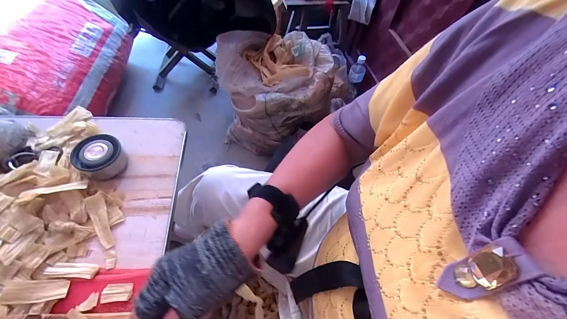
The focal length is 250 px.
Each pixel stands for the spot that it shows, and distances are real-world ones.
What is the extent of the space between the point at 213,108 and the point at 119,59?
41.4 centimetres

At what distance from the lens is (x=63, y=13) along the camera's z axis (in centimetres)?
89.8

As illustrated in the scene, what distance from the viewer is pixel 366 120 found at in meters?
0.283

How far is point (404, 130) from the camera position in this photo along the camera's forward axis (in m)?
0.233

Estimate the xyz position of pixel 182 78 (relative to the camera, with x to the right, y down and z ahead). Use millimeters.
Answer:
(-459, -371, 1131)

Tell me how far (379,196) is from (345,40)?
3.067 feet

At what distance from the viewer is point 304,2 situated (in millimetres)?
843

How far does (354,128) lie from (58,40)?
1.095 meters

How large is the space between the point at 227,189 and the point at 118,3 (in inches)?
33.51

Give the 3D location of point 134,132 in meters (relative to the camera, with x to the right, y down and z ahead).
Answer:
(-0.257, -0.046, 0.428)

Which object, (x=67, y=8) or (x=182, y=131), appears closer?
(x=182, y=131)

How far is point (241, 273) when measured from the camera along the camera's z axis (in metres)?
0.220

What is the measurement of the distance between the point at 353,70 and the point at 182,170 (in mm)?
770

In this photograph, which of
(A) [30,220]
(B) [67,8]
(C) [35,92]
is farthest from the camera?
(B) [67,8]

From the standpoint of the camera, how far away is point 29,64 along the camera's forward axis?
0.784 m

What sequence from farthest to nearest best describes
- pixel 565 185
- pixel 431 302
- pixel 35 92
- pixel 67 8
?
pixel 67 8 > pixel 35 92 > pixel 431 302 > pixel 565 185

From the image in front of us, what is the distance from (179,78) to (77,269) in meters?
0.989

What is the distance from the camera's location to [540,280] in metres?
0.117

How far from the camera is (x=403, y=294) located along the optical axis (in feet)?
0.577

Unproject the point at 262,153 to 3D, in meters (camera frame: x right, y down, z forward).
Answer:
(-0.083, -0.025, 0.986)

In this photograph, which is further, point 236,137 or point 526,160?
point 236,137

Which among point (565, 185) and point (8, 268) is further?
point (8, 268)

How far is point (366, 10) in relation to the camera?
2.829ft
